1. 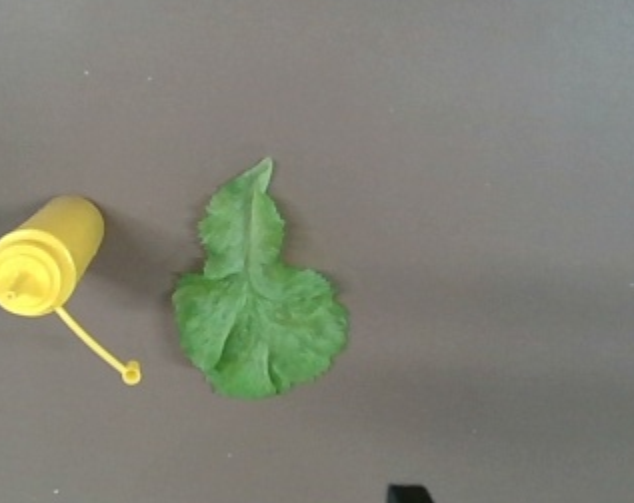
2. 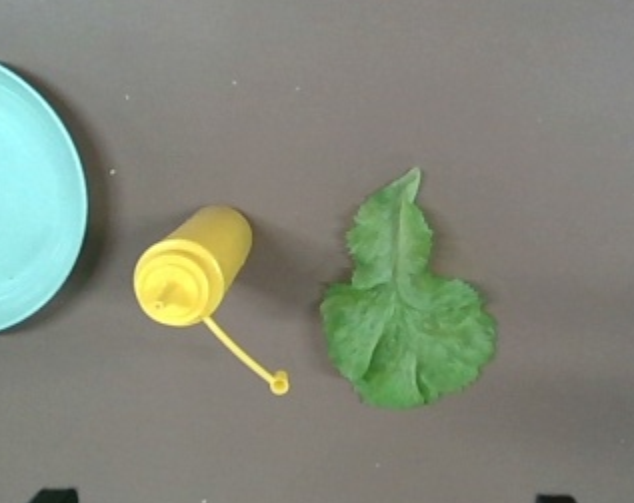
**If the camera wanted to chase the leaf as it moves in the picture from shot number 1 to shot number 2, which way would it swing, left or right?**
right

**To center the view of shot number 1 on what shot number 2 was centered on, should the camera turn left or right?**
left

